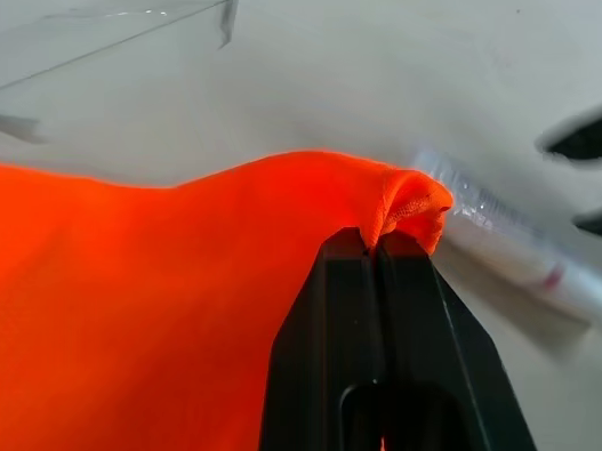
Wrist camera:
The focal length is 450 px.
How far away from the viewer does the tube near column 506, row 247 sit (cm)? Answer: 25cm
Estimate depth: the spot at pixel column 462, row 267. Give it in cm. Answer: 23cm
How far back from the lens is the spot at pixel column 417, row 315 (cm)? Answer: 6cm
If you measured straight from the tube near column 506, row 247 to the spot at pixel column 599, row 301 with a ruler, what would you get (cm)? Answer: 7cm
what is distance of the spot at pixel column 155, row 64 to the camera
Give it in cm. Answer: 22cm
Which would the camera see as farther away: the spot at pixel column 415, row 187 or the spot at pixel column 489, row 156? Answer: The spot at pixel column 489, row 156
